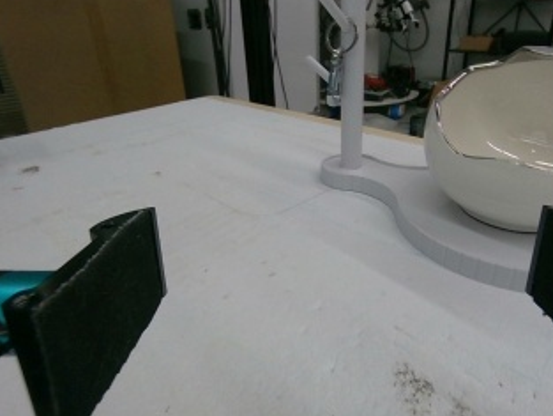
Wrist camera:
Q1. Need depth of the post located at (352, 78) from the camera.
A1. 0.323 m

Q2. What's the depth to pixel (158, 294)?
A2. 0.091 m

Q3. What distance separates pixel (124, 75) from the camera?
A3. 1.989 m

